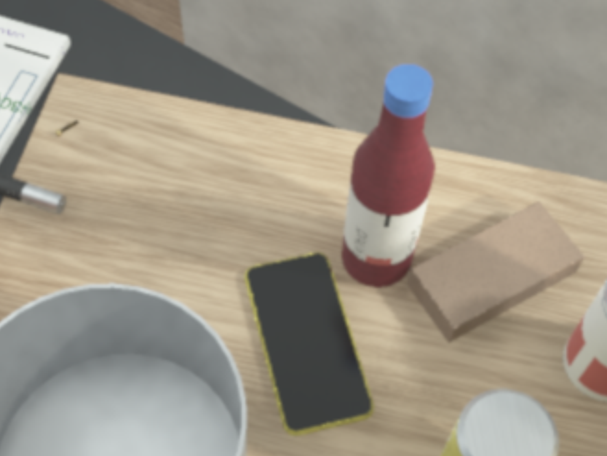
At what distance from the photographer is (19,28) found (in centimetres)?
94.4

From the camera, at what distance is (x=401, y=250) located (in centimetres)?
77.2

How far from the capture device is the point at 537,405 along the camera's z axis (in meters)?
0.643

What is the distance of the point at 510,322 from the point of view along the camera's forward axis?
31.83 inches

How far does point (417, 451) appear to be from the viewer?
75.0 centimetres

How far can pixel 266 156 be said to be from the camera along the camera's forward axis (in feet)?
2.908

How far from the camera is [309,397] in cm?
76.1

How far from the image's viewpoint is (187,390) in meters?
0.766

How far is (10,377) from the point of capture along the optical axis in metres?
0.718
